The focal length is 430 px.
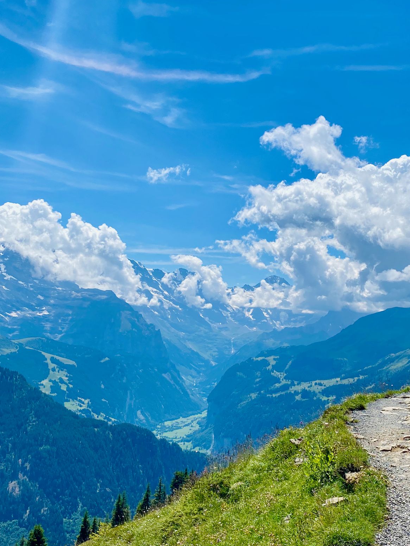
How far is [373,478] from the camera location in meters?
13.3

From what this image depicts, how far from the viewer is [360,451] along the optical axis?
50.8ft

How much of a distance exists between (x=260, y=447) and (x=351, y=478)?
359 inches

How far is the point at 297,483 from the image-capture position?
1471 cm

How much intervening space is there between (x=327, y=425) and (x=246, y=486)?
230 inches

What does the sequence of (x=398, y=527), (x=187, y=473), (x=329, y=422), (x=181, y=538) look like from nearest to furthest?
1. (x=398, y=527)
2. (x=181, y=538)
3. (x=329, y=422)
4. (x=187, y=473)

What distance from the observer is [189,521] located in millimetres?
16416

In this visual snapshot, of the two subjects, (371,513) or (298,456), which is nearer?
(371,513)

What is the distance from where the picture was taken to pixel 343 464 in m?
14.4

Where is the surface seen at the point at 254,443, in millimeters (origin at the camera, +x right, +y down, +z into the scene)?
(2940, 10140, 24221)

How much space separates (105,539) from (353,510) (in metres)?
12.9

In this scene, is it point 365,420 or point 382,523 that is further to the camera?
point 365,420

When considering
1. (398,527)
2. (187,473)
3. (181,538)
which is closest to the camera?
(398,527)

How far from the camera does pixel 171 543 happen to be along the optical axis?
1508cm

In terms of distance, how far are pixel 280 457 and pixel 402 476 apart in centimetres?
566

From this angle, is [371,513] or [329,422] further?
[329,422]

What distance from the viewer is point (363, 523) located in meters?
10.5

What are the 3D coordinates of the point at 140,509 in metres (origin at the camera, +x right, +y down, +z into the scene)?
(-6.29, 23.78, 41.16)

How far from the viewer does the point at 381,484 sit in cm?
1292

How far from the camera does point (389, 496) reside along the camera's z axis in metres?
12.4

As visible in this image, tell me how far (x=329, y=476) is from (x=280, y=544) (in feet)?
13.2

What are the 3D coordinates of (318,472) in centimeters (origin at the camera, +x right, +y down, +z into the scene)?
(400, 711, 1443)

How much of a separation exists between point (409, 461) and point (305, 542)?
24.6 ft
